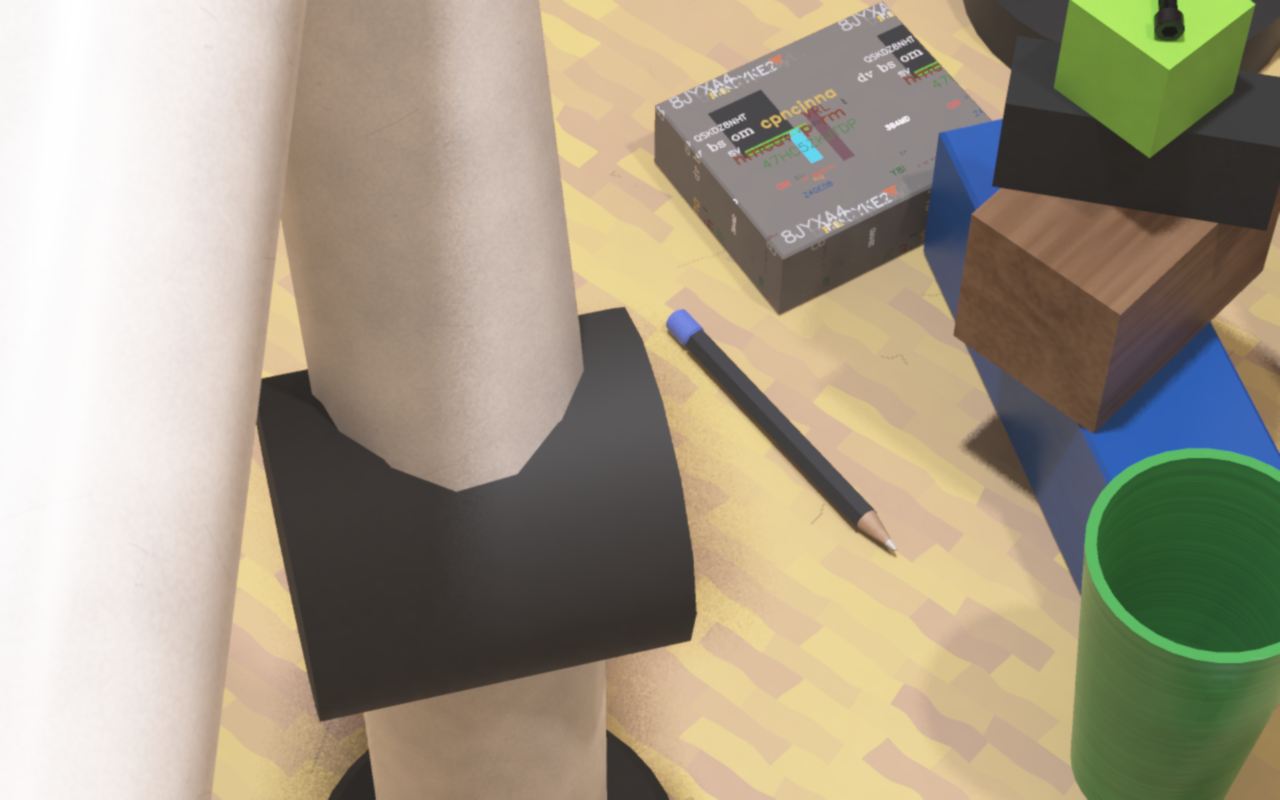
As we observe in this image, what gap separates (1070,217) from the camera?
2.592 ft

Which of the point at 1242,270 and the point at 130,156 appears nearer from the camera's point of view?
the point at 130,156

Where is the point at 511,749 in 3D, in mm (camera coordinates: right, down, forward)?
(-29, 80, 660)

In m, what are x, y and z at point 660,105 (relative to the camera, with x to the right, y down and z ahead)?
(0.007, -0.095, 0.928)

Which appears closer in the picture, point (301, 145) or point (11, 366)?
point (11, 366)

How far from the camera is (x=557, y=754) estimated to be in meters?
0.67

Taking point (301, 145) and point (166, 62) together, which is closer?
point (166, 62)

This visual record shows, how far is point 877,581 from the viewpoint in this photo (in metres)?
0.86

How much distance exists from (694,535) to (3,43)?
1.601 feet

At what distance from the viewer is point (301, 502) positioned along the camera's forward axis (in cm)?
59.0

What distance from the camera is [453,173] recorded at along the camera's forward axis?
1.836 feet

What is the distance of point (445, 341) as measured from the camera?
1.892 ft

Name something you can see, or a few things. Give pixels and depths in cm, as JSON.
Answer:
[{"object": "cup", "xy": [1191, 591], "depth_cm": 79.2}, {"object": "box", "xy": [815, 153], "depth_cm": 91.7}]

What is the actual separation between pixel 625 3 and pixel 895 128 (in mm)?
124

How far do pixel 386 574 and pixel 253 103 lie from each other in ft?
0.65

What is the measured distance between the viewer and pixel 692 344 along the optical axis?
900 mm

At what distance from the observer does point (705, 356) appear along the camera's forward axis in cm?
89.7

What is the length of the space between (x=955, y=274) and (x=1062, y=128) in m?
0.13
